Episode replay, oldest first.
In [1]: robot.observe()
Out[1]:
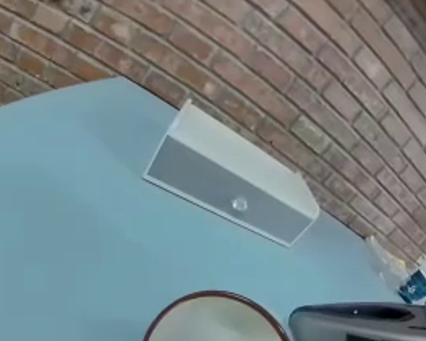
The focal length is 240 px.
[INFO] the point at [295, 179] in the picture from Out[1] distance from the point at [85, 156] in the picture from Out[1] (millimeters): 313
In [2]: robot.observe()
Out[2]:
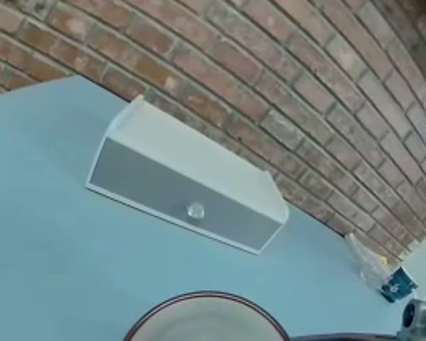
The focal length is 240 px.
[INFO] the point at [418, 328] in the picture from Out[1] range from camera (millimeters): 86
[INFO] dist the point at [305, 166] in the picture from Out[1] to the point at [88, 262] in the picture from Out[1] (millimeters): 573
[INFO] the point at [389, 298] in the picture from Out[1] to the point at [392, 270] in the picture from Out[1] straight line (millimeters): 136
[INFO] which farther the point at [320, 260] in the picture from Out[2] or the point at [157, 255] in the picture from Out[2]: point at [320, 260] in the picture from Out[2]
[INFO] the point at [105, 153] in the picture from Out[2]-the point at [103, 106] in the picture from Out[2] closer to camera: point at [105, 153] in the picture from Out[2]
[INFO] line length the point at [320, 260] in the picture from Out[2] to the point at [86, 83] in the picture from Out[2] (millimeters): 617
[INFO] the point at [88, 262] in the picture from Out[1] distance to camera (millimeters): 184
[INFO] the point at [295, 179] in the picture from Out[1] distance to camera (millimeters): 410
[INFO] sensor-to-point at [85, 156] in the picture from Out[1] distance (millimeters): 291
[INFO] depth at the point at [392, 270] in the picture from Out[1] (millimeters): 520
